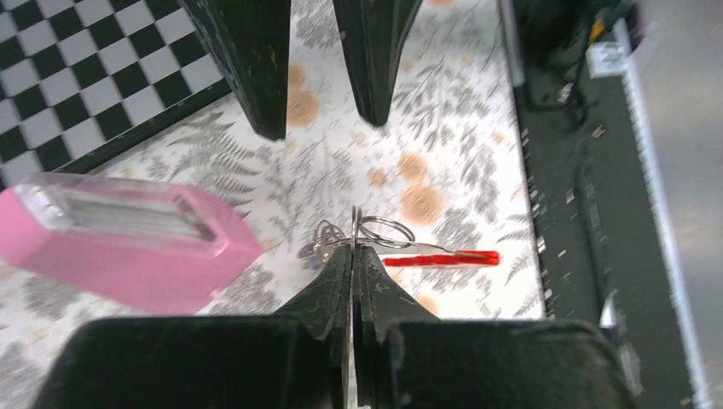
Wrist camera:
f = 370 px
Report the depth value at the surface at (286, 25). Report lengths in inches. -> around 5.5 inches
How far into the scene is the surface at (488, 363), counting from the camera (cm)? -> around 3.1 centimeters
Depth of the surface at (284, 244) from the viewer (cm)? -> around 37.6 centimeters
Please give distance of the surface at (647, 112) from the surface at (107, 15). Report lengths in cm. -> around 61.1 centimeters
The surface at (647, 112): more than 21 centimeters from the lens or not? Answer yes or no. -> yes
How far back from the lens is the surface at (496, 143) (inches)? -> around 15.3 inches
